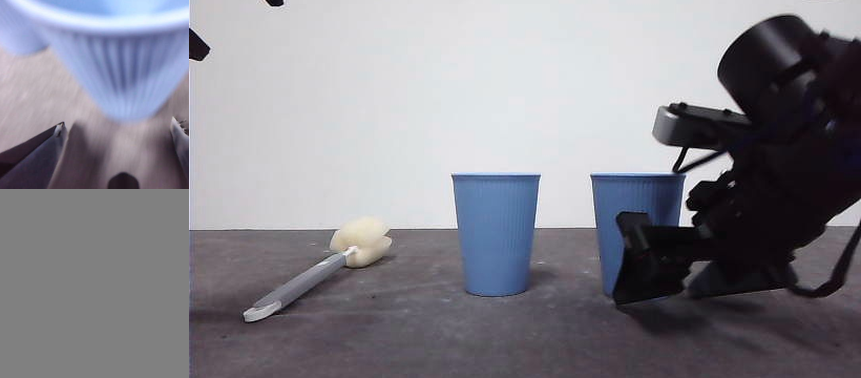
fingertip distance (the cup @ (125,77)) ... 3 inches
